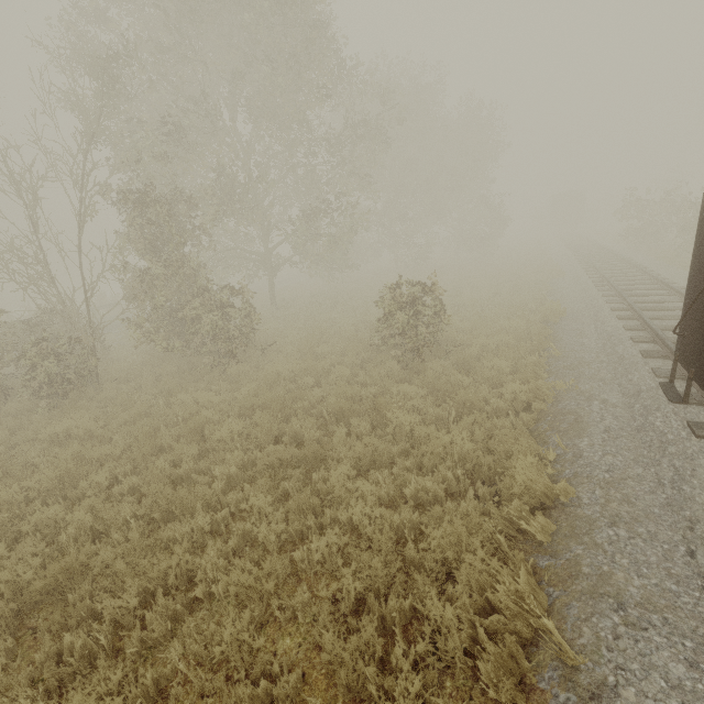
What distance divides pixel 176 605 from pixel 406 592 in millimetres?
2501

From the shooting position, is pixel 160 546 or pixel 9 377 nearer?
pixel 160 546

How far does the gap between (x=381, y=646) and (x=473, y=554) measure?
143 cm

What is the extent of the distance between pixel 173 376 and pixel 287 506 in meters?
7.48

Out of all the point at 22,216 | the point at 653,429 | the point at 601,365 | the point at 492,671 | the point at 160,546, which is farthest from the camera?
the point at 22,216

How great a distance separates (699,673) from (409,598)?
218 cm

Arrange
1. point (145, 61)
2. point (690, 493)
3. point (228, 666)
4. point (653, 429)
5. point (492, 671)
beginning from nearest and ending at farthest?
point (492, 671)
point (228, 666)
point (690, 493)
point (653, 429)
point (145, 61)

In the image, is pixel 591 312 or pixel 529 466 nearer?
pixel 529 466

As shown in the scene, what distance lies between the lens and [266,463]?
5855mm

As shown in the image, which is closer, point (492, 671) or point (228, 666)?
point (492, 671)

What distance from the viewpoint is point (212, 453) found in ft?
23.4

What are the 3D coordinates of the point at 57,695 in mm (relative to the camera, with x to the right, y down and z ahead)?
(-2828, 3304, 3383)

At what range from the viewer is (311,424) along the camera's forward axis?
7160 mm

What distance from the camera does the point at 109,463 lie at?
6.50 m

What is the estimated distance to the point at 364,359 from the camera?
35.2ft

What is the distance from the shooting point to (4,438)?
813 centimetres

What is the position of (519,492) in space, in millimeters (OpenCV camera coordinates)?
(2105, 1760, 4418)

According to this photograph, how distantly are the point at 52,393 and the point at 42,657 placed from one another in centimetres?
884

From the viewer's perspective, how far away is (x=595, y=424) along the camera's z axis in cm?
563

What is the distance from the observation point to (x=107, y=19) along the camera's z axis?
13.4 meters

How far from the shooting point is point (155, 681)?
331 centimetres
